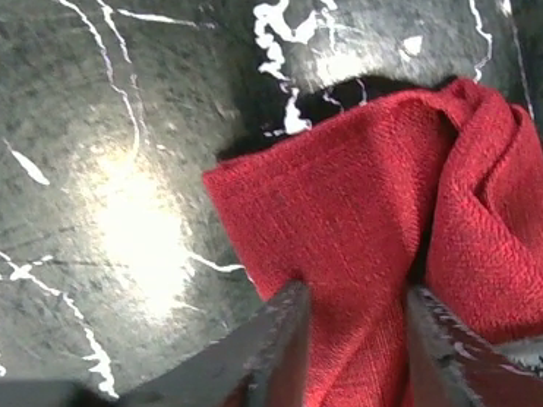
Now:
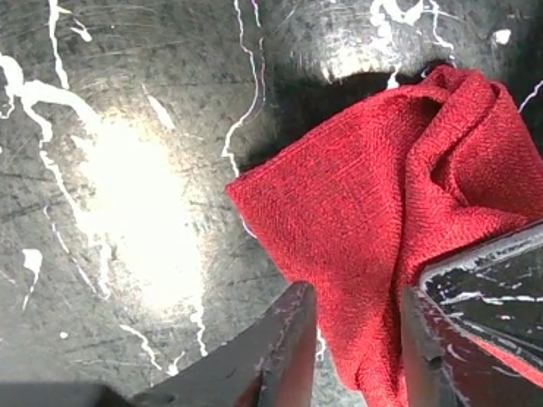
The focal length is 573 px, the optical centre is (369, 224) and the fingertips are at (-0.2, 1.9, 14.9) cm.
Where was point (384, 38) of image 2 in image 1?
[275, 61]
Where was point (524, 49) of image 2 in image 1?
[439, 57]
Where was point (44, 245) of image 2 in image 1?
out of view
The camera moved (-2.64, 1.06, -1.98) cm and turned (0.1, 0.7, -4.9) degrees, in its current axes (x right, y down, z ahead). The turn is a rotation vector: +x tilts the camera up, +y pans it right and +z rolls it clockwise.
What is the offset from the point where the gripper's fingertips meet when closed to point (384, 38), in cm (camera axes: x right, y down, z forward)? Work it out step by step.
Match in image 1: (275, 61)
Lens distortion: small
Without the rotation = (275, 61) rotated by (-0.1, -0.7, 4.9) degrees = (282, 54)
Disparity in x = 282 − 384 = -102 px
Pixels from centre = 282 − 369 = -87 px
Depth = (focal length × move right − pixels from centre × move ahead) ÷ disparity = (573 × (-2.64) − (-87) × (-1.98)) ÷ (-102) = (-1512.72 − 172.26) ÷ (-102) = -1684.98 ÷ (-102) = 16.5 cm
Right of the camera = (x − centre x) × depth ÷ focal length = (384 − 369) × 16.5 ÷ 573 = 0.4 cm
Down from the camera = (y − centre y) × depth ÷ focal length = (38 − 224) × 16.5 ÷ 573 = -5.4 cm
Offset = (right, down, depth) − fingertips = (0.4, -5.4, 16.5) − (-0.2, 1.9, 14.9) = (0.6, -7.3, 1.6) cm
Is that point where the fingertips would close? no
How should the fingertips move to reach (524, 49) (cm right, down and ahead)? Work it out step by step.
Match in image 1: (439, 57)
Lens distortion: small
Without the rotation = (439, 57) rotated by (-0.1, -0.7, 4.9) degrees = (446, 65)
Disparity in x = 446 − 524 = -78 px
Pixels from centre = 446 − 369 = 77 px
Depth = (focal length × move right − pixels from centre × move ahead) ÷ disparity = (573 × (-2.64) − 77 × (-1.98)) ÷ (-78) = (-1512.72 − (-152.46)) ÷ (-78) = -1360.26 ÷ (-78) = 17.4 cm
Right of the camera = (x − centre x) × depth ÷ focal length = (524 − 369) × 17.4 ÷ 573 = 4.7 cm
Down from the camera = (y − centre y) × depth ÷ focal length = (49 − 224) × 17.4 ÷ 573 = -5.3 cm
Offset = (right, down, depth) − fingertips = (4.7, -5.3, 17.4) − (-0.2, 1.9, 14.9) = (4.9, -7.2, 2.5) cm
Is that point where the fingertips would close? no
